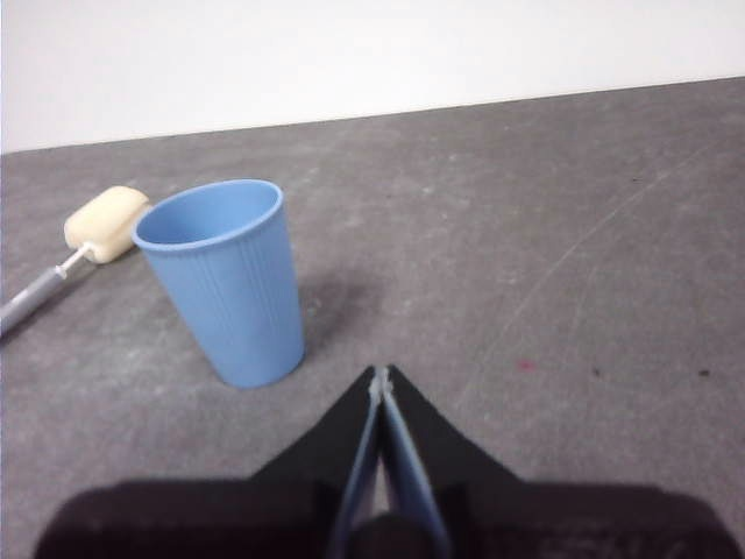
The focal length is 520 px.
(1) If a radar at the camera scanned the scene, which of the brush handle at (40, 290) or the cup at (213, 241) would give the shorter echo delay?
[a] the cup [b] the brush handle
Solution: [a]
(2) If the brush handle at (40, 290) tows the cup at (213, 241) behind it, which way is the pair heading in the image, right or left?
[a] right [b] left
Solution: [b]
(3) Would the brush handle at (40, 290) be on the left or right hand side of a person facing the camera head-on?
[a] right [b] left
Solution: [a]
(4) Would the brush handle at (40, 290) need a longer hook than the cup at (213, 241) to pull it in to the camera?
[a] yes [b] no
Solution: [a]
